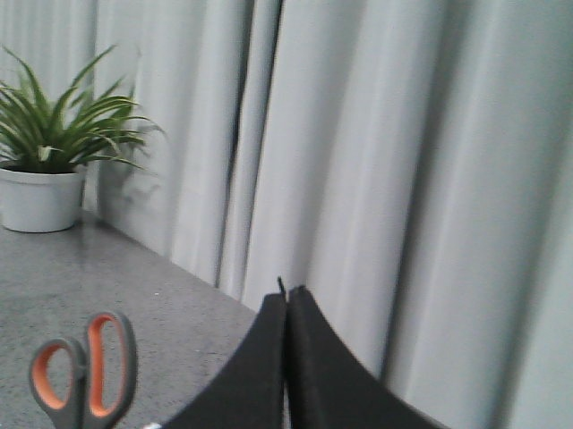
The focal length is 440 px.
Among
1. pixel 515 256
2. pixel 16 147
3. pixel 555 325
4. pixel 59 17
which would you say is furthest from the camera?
pixel 59 17

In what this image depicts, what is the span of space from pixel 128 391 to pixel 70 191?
76.7 cm

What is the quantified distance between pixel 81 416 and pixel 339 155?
465 mm

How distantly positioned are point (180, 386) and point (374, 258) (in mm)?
276

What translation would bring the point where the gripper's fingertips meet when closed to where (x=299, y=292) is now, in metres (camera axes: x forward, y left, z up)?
(-0.005, -0.002, 0.009)

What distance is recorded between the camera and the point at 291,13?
2.043 ft

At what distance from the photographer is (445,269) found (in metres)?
0.497

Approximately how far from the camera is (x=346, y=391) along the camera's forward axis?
0.227 feet

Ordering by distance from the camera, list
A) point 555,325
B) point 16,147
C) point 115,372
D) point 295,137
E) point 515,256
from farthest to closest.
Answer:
point 16,147, point 295,137, point 115,372, point 515,256, point 555,325

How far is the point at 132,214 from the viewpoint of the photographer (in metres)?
0.973

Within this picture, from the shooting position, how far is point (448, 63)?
1.716ft

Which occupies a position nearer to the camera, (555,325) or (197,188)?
(555,325)

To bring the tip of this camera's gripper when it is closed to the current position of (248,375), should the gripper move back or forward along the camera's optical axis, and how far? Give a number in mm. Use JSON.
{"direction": "back", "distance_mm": 42}

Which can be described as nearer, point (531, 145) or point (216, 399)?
point (216, 399)

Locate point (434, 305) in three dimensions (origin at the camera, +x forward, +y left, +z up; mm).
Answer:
(508, -167, -115)

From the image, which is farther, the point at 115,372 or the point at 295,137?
the point at 295,137

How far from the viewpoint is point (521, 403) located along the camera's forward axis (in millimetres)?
461

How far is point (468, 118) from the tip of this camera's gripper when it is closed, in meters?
0.411

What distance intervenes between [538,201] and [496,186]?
0.147 ft

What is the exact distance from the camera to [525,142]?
451mm

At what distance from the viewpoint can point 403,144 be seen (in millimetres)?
526

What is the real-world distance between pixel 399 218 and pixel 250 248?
0.267 meters

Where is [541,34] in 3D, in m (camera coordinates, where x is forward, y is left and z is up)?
(0.435, -0.247, 0.168)

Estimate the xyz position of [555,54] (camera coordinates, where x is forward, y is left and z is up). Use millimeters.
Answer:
(434, -261, 148)

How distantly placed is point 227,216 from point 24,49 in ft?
3.008

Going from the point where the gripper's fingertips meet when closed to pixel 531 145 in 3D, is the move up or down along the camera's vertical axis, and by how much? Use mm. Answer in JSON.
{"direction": "up", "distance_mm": 93}

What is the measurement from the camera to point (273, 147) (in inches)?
26.03
